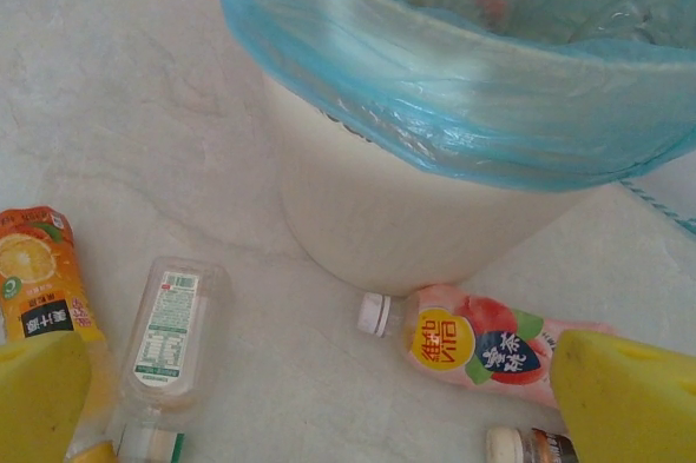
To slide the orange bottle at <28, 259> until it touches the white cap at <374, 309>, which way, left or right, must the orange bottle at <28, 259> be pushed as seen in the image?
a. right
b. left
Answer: a
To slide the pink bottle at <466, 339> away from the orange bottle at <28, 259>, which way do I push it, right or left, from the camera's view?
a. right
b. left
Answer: a
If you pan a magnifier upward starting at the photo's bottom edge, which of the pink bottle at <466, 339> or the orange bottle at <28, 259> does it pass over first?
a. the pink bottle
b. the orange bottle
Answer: a
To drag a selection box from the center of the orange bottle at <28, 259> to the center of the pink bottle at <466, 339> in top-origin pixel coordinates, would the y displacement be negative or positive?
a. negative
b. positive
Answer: b
